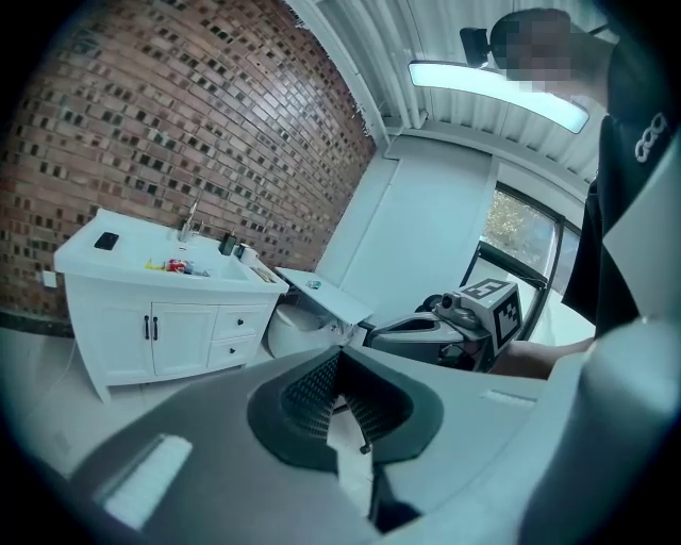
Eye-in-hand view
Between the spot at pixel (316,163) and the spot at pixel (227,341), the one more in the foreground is the spot at pixel (227,341).
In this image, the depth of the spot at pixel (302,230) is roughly 1.5 m.
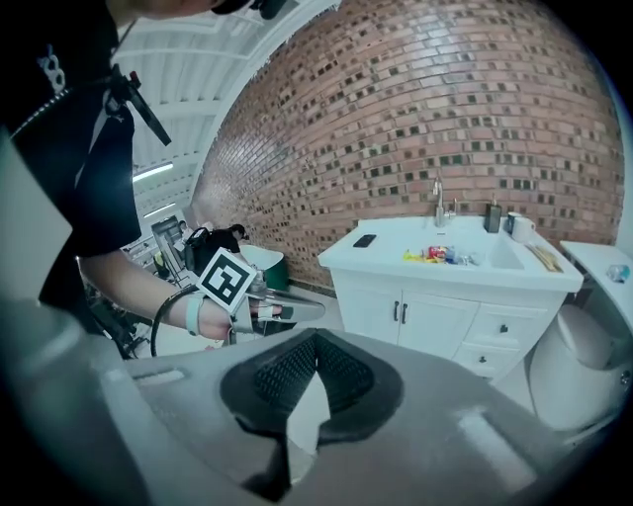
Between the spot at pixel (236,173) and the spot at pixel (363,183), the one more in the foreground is the spot at pixel (363,183).
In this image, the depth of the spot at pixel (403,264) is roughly 0.5 m.
